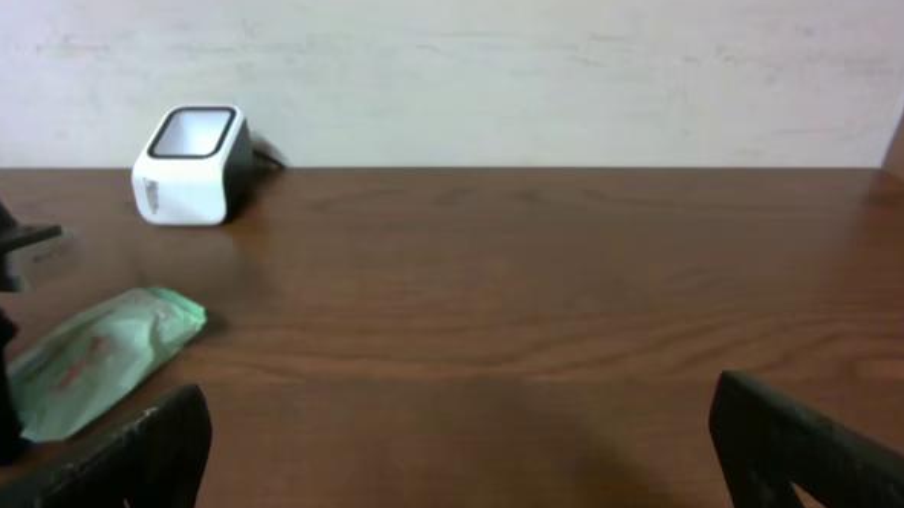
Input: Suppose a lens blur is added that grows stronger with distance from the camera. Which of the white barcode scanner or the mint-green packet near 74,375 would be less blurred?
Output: the mint-green packet
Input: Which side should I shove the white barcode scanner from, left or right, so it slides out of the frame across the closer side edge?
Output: right
